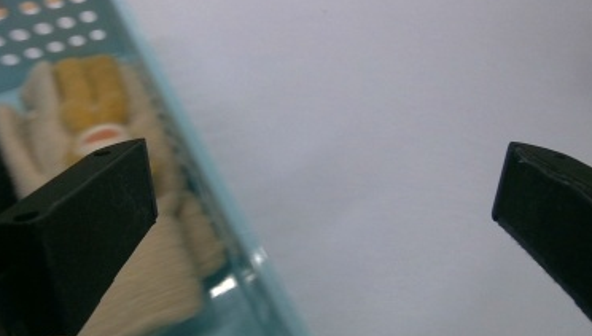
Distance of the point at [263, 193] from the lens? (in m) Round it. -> The depth is 0.23 metres.
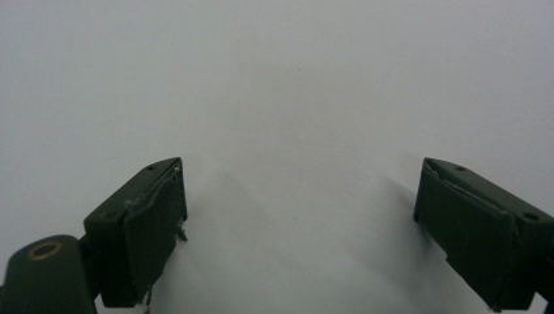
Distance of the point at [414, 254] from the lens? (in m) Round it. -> The depth is 0.10 metres.
